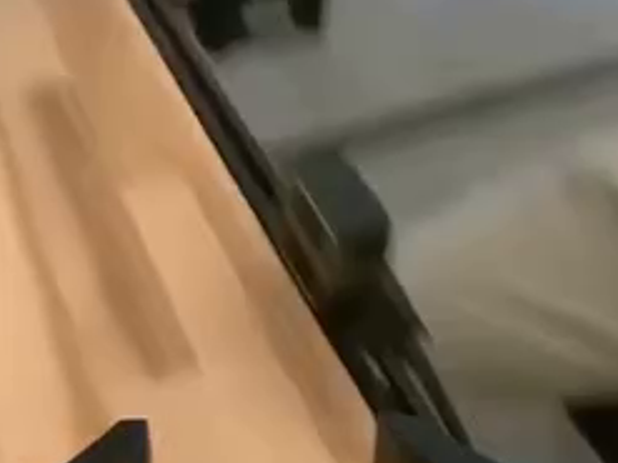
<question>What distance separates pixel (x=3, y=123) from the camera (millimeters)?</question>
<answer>435mm</answer>
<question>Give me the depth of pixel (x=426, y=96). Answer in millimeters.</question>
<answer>1886mm</answer>
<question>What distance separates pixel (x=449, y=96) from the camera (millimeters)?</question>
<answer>1892mm</answer>
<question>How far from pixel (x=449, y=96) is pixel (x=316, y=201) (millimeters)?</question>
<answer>1616mm</answer>
